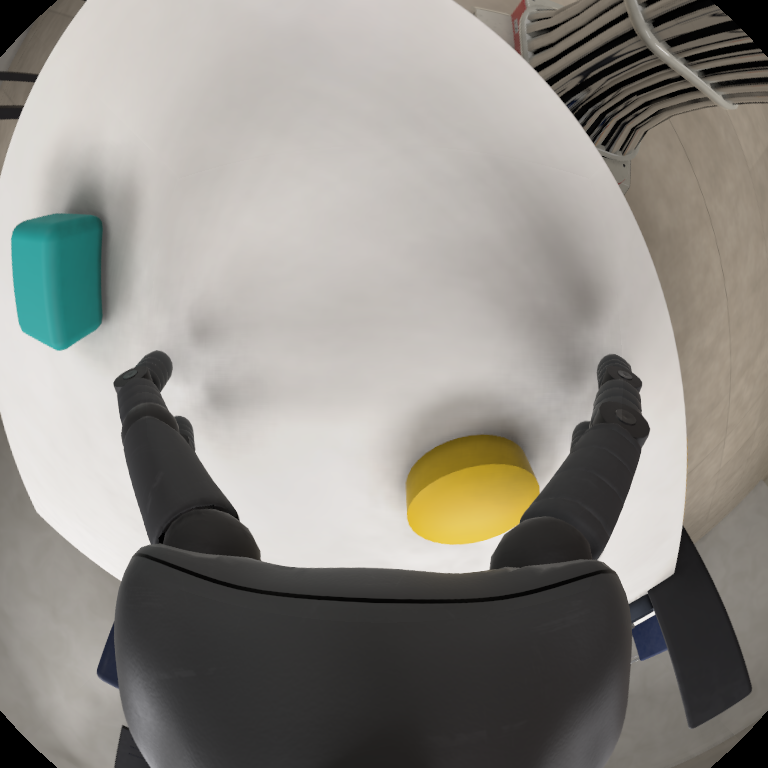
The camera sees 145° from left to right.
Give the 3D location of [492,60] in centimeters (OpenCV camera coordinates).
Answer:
(4.2, -12.4, 6.3)

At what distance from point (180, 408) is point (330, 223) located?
131 millimetres

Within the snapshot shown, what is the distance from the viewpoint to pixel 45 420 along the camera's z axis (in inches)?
6.51

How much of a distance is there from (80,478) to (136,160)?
1.097 ft

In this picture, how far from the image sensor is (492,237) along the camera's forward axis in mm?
103

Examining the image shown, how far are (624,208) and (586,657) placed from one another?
15.5 cm

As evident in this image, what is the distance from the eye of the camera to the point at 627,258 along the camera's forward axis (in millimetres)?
101

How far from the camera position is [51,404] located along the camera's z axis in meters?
0.15

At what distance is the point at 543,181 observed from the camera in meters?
0.09

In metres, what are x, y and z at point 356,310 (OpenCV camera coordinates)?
(-0.011, -0.030, 0.120)

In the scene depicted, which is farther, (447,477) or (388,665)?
(447,477)

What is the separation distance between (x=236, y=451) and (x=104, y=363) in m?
0.11

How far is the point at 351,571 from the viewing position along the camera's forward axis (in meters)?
0.04

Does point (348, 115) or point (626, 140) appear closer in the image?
point (348, 115)

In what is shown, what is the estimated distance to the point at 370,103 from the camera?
77 mm

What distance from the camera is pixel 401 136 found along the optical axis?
8.4 centimetres

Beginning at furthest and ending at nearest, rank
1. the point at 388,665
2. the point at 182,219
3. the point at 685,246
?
the point at 685,246
the point at 182,219
the point at 388,665

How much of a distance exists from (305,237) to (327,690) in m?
0.12

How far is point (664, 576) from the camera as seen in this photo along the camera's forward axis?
40.8 cm

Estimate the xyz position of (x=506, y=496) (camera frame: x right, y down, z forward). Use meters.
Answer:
(0.063, 0.058, 0.140)

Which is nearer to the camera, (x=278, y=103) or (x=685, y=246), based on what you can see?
(x=278, y=103)

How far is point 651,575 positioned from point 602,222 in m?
0.71

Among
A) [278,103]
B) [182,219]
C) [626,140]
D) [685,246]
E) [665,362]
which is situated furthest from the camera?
[685,246]
